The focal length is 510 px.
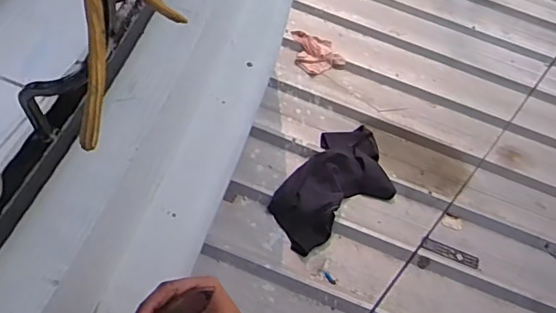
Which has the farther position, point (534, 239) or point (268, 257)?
point (534, 239)

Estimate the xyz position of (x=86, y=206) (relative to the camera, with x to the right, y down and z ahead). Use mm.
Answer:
(-198, 51, 521)

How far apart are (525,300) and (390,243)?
52.3cm

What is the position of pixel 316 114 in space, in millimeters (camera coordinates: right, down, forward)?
(157, -171, 2084)

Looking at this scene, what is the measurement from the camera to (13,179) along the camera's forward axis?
0.474 m

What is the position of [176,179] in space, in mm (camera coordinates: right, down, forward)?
(-143, 32, 709)

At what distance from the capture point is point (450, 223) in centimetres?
195.0

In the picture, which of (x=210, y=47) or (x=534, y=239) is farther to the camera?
(x=534, y=239)

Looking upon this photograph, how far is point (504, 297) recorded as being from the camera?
1.827m

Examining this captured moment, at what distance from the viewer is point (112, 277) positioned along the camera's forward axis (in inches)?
24.46

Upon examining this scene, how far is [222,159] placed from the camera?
31.02 inches

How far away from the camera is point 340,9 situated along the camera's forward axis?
2.441 meters

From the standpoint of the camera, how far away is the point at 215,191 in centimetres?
76.5

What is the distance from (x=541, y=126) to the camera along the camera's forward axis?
7.800 feet

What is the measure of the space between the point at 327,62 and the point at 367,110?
283 millimetres

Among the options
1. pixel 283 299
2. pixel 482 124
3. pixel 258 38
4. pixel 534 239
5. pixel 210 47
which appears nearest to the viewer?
pixel 210 47

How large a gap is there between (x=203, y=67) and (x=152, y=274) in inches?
12.45

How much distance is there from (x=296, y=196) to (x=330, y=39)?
2.762 feet

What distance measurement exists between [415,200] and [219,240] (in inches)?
30.56

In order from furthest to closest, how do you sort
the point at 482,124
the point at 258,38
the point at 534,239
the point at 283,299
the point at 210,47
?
the point at 482,124
the point at 534,239
the point at 283,299
the point at 258,38
the point at 210,47

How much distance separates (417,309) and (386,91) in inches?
36.72

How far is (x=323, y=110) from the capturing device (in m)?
2.096

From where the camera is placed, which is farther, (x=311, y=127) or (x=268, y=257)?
(x=311, y=127)
